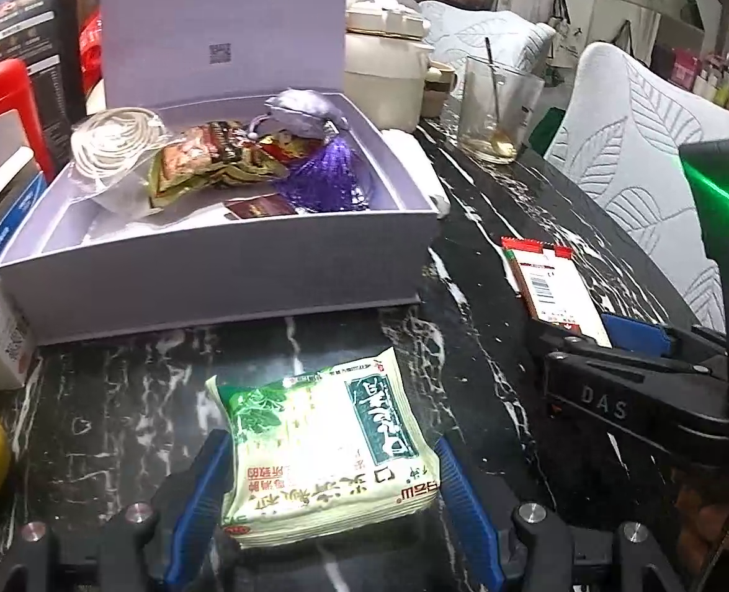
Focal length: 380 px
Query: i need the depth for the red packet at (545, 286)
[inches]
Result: 9.0 inches
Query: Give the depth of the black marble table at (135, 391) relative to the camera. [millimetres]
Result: 149 millimetres
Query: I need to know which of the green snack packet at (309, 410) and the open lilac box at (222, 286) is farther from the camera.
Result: The open lilac box
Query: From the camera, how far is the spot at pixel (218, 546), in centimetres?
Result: 10.9 centimetres
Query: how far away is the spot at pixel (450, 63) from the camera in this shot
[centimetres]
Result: 68.2 centimetres
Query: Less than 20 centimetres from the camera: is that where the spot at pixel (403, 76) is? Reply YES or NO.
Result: NO
